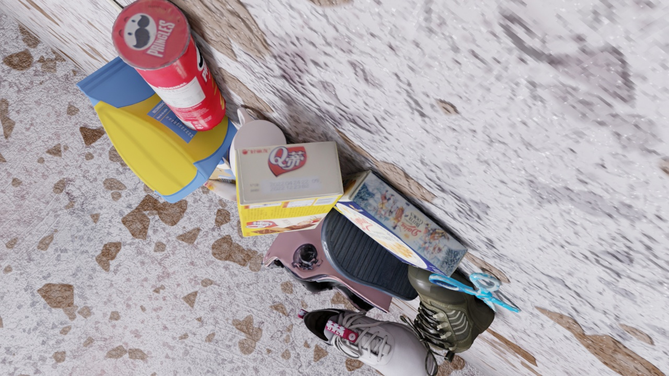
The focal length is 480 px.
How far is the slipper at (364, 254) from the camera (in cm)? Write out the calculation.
Edge pixels: (322, 225), (415, 297)
Physical size across the line of sight ≈ 18.3 cm
Apparent size = √((415 − 322)² + (297 − 225)²) = 118 px
Distance = focal length × physical size / apparent size = 480 × 18.3 / 118 = 74.4 cm
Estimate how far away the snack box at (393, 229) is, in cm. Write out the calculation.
Edge pixels: (343, 179), (455, 269)
Physical size across the line of sight ≈ 17.3 cm
Apparent size = √((455 − 343)² + (269 − 179)²) = 144 px
Distance = focal length × physical size / apparent size = 480 × 17.3 / 144 = 57.7 cm
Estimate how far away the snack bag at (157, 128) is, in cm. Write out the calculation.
Edge pixels: (79, 81), (208, 179)
Physical size across the line of sight ≈ 24.2 cm
Apparent size = √((208 − 79)² + (179 − 81)²) = 162 px
Distance = focal length × physical size / apparent size = 480 × 24.2 / 162 = 71.7 cm
